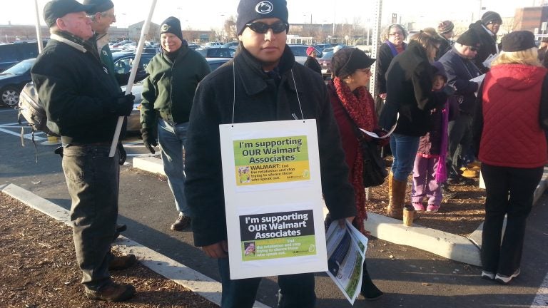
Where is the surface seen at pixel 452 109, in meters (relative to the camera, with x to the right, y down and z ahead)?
(2.04, -0.51, 5.01)

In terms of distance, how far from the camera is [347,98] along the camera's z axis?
317 cm

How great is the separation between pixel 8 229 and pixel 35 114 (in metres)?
1.97

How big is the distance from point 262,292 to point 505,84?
252 centimetres

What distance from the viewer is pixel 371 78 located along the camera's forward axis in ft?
18.4

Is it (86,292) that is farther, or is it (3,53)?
(3,53)

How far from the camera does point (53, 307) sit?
3.19 meters

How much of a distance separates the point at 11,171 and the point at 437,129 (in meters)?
6.61

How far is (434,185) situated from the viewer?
5000mm

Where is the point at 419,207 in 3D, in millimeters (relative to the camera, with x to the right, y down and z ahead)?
(1672, 612, 5059)

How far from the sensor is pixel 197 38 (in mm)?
71500

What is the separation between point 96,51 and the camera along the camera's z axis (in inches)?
128

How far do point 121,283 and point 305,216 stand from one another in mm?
1972

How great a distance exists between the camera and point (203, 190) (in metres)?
2.13

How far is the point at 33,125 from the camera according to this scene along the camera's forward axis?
3.27m

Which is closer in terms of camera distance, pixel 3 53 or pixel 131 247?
pixel 131 247

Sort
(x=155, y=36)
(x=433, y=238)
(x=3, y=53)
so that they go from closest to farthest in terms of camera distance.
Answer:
(x=433, y=238) < (x=3, y=53) < (x=155, y=36)

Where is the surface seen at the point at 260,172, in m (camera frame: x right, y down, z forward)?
(-0.06, 0.08, 2.03)

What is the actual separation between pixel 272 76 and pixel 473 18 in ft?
90.7

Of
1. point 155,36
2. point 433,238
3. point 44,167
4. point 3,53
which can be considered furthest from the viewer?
point 155,36

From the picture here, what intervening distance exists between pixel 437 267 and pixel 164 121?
119 inches

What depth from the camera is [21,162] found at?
7.83 metres

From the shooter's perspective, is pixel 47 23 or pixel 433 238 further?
pixel 433 238
